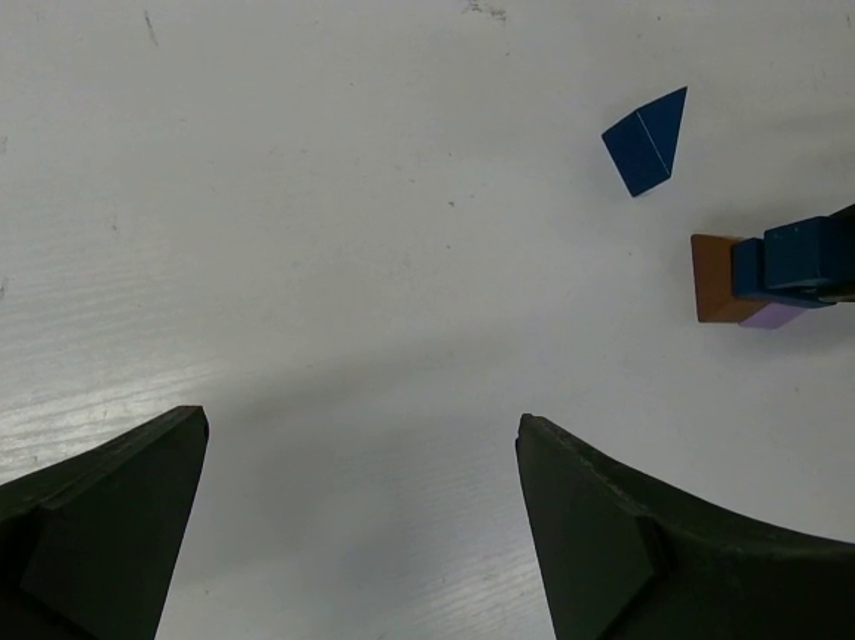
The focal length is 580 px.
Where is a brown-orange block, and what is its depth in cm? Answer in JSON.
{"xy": [717, 307], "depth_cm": 32.4}
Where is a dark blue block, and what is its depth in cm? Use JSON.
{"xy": [811, 252], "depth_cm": 27.5}
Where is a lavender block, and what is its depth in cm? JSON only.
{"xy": [771, 317], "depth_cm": 33.7}
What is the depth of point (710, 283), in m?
0.327
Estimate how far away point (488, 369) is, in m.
0.293
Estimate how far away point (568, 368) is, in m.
0.307
